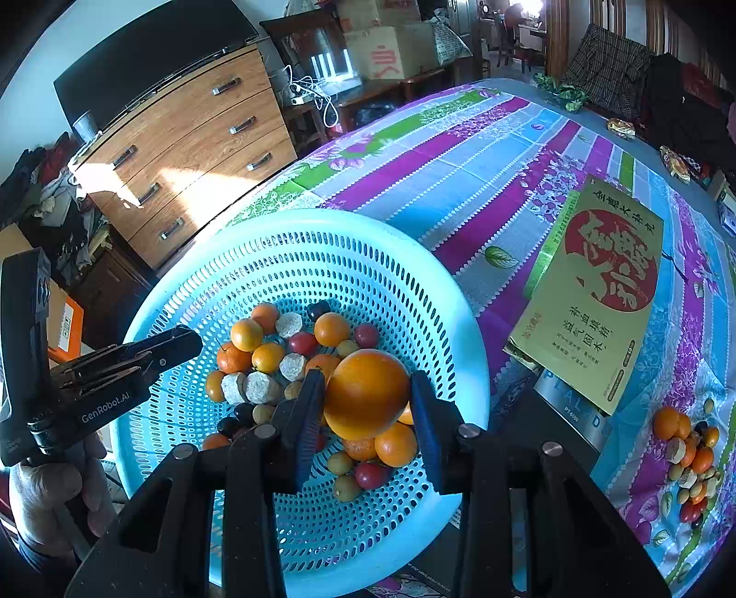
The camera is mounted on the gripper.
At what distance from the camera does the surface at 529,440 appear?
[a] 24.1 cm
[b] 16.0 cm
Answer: [b]
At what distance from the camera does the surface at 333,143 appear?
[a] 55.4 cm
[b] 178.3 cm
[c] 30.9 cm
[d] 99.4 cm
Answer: [a]
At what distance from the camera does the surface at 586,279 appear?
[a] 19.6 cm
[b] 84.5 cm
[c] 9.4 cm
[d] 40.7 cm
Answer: [a]
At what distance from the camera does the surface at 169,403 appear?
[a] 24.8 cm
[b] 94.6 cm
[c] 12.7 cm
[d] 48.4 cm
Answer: [a]
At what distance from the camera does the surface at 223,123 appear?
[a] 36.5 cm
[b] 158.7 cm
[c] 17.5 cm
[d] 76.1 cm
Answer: [d]
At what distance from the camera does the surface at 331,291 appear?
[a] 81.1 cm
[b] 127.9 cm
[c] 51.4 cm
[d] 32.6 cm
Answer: [d]
